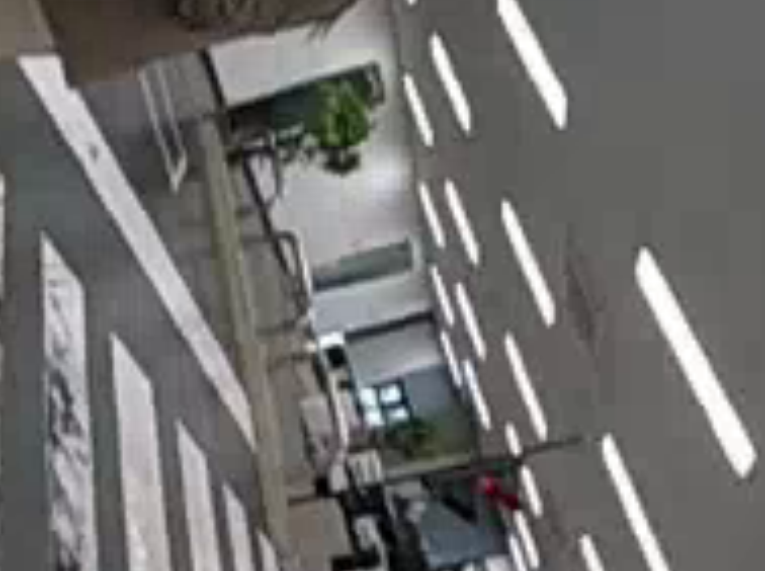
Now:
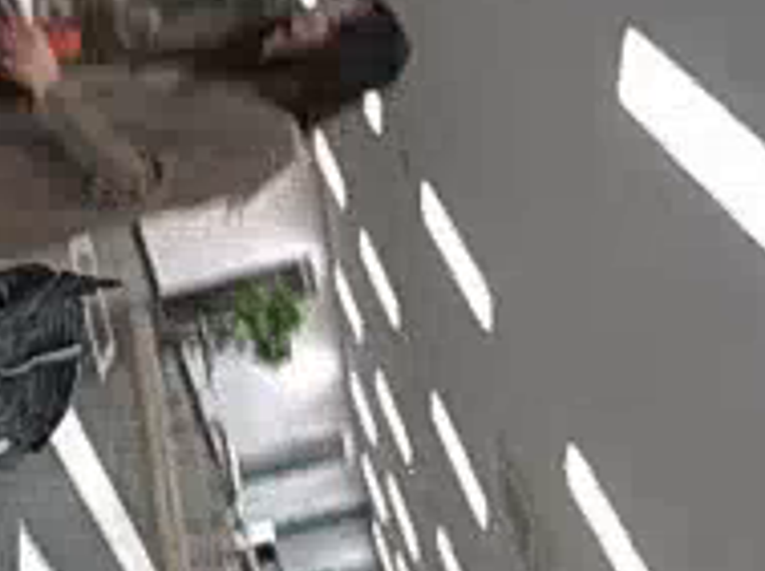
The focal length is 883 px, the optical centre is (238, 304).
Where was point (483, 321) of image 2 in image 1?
[557, 119]
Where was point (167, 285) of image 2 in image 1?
[234, 97]
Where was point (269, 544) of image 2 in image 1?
[339, 348]
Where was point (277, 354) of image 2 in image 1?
[346, 164]
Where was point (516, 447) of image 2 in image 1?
[583, 240]
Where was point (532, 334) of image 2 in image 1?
[606, 126]
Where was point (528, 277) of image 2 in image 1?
[606, 76]
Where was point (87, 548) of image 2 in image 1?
[172, 354]
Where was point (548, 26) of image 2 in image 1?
out of view
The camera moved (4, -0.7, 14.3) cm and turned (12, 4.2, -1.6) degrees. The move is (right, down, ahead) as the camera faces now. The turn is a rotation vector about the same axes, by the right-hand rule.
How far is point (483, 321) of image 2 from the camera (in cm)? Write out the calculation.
Same point in image 1: (557, 119)
Lens distortion: small
Corrected for the turn = (557, 119) rotated by (-12, -4.2, 1.6) degrees = (482, 316)
Shift in y = 316 - 321 = -5 px, too small to triangulate
Estimated depth ~ 527.3 cm
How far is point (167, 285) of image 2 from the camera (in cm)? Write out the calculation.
Same point in image 1: (234, 97)
Lens distortion: small
Corrected for the turn = (234, 97) rotated by (-12, -4.2, 1.6) degrees = (173, 284)
Shift in x = 173 - 167 = 6 px, too small to triangulate
Estimated depth ~ 899.6 cm
